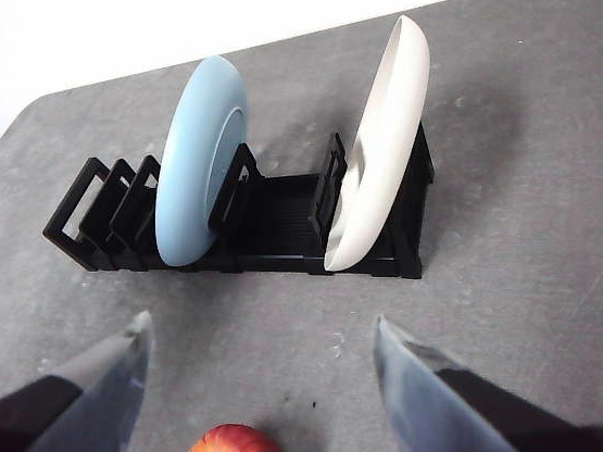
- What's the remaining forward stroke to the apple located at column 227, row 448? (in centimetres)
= 13.8
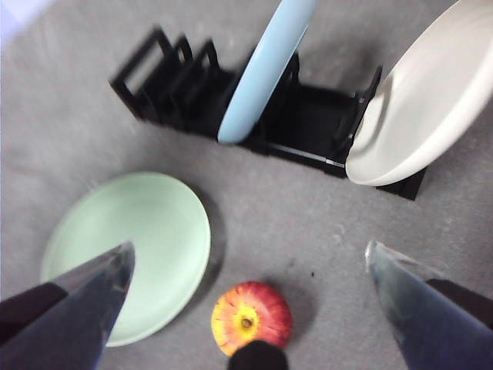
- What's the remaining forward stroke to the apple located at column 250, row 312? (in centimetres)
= 12.3
